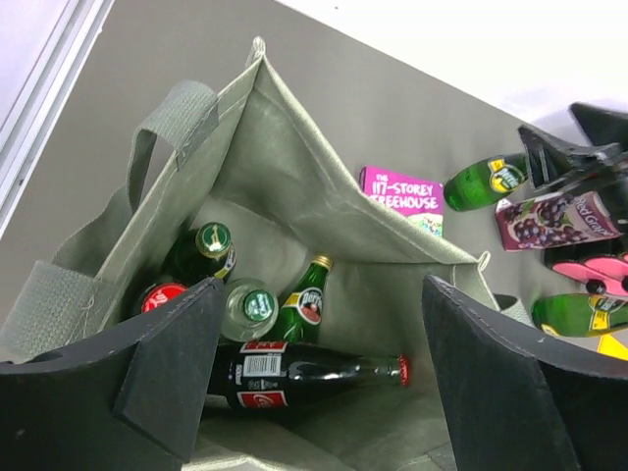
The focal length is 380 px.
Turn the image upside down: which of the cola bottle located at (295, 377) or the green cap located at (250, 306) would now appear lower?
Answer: The green cap
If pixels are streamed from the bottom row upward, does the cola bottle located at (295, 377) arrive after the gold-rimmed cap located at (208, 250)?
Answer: No
